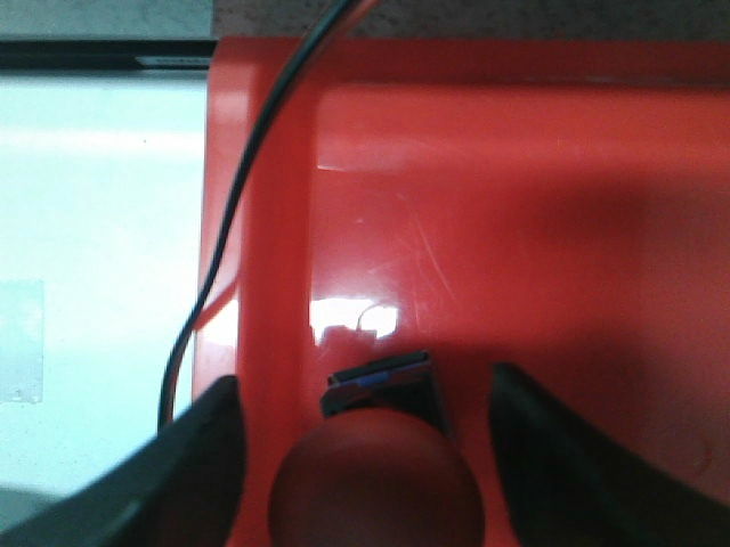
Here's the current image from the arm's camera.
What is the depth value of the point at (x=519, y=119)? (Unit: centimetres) 17 cm
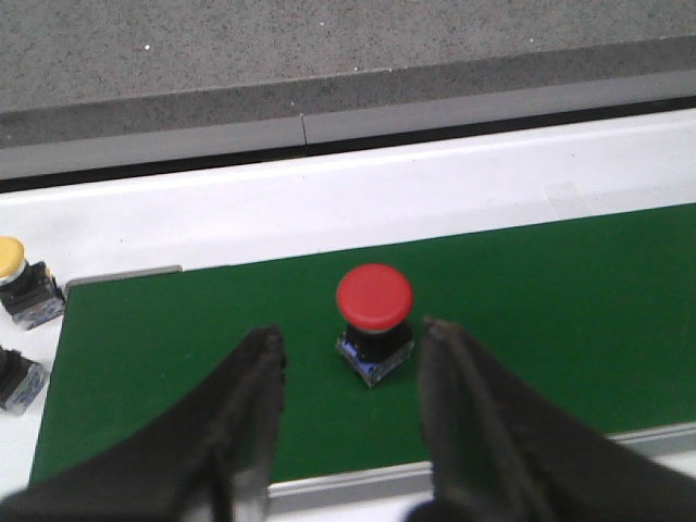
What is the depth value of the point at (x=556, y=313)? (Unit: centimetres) 34 cm
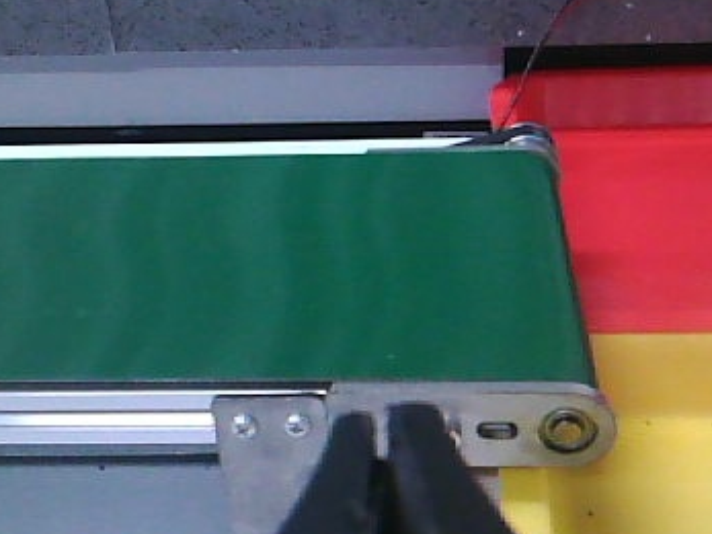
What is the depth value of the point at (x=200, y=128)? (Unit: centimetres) 62 cm
